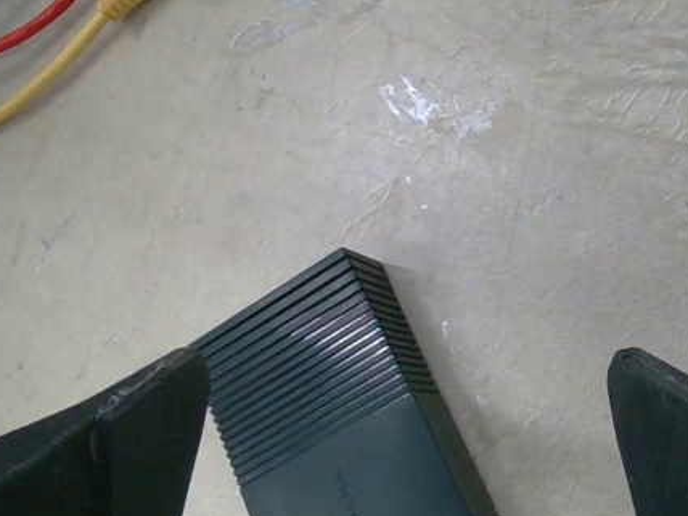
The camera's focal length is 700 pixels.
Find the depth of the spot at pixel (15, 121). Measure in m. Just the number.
0.342
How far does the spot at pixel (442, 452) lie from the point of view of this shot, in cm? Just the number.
19.1
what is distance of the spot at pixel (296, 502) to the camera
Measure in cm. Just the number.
20.7
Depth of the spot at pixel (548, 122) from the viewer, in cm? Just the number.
22.3
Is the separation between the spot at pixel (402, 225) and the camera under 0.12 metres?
No.
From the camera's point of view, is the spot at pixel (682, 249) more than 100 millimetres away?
Yes.
